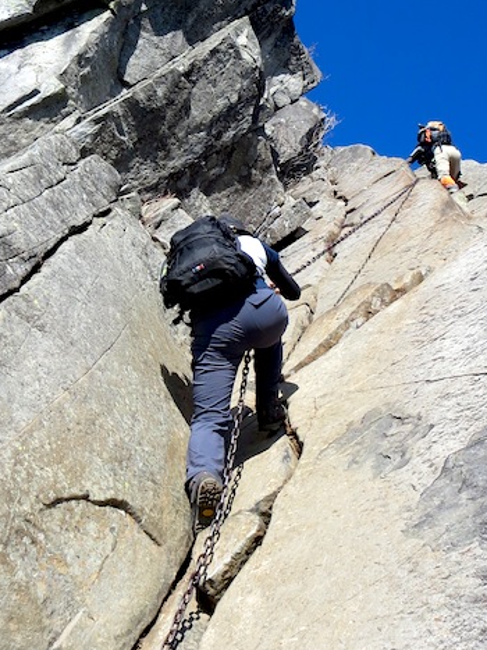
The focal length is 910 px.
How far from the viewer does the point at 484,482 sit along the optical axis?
6.37 meters

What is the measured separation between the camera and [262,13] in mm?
18895

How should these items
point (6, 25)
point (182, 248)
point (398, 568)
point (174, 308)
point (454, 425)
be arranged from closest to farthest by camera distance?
point (398, 568) → point (454, 425) → point (182, 248) → point (174, 308) → point (6, 25)

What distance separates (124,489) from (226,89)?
9.36 metres

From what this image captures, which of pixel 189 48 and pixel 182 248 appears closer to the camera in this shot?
pixel 182 248

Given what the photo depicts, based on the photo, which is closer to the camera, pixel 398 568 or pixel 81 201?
pixel 398 568

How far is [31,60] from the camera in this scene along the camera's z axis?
45.2 feet

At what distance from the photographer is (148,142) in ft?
46.7

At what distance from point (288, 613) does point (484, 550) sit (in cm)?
143

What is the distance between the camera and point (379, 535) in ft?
21.5

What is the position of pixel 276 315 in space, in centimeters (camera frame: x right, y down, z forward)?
(32, -11, 879)

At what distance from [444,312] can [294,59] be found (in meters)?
14.3

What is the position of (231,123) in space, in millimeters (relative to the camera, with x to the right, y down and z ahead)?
(-214, -3546, 15675)

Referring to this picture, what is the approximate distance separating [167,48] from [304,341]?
22.8 ft

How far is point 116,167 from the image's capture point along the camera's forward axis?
13726 mm

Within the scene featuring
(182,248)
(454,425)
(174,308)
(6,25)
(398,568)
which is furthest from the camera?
(6,25)

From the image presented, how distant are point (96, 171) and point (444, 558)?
6.50 m

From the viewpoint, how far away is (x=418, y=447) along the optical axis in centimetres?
731

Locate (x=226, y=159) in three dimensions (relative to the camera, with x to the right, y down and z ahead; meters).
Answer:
(-0.31, -2.95, 15.97)

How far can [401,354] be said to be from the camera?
29.8 ft

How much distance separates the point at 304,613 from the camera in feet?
20.6

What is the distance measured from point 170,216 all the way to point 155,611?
7.23 m

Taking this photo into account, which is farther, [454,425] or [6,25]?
[6,25]
